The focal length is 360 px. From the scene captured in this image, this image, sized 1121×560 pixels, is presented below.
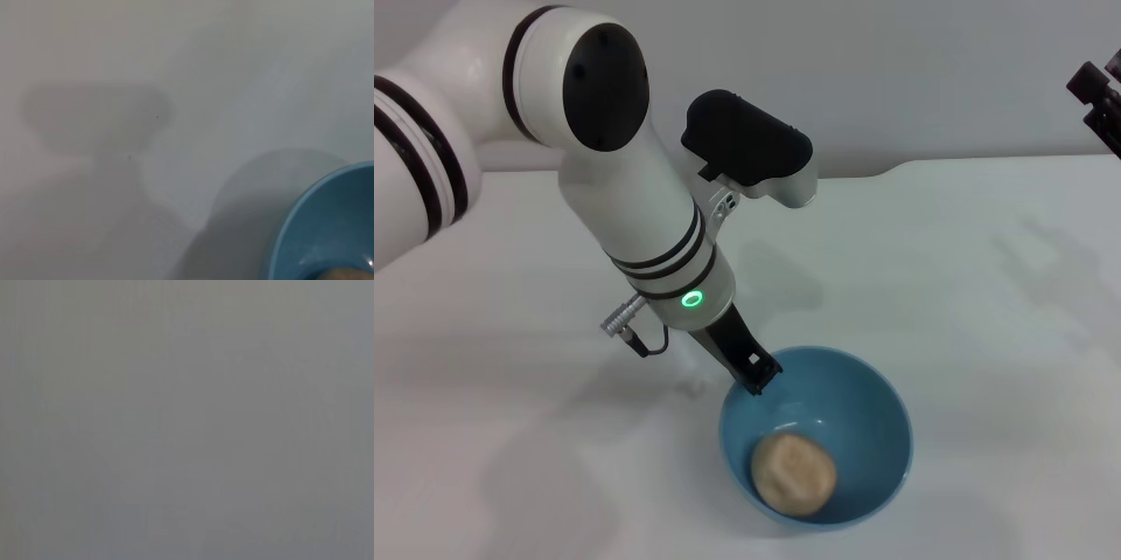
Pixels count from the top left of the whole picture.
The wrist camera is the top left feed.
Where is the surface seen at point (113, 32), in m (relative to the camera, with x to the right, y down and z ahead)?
(-0.056, -0.088, 0.287)

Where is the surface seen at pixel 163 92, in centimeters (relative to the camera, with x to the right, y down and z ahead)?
(-1.5, -3.8, 27.6)

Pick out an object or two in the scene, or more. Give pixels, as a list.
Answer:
- pastry [346, 274]

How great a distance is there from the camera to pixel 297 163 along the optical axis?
269mm

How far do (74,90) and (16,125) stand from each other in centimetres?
4.8

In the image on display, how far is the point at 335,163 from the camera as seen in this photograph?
10.71 inches

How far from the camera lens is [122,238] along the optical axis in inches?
9.56

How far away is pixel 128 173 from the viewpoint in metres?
0.26

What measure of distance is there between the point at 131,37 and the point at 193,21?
5.4 cm

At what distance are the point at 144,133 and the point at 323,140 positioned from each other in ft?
0.45

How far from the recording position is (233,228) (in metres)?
0.25

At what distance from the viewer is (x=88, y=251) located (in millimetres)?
239

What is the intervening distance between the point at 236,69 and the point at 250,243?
135 millimetres

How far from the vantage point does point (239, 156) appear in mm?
267

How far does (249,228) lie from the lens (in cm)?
25.2
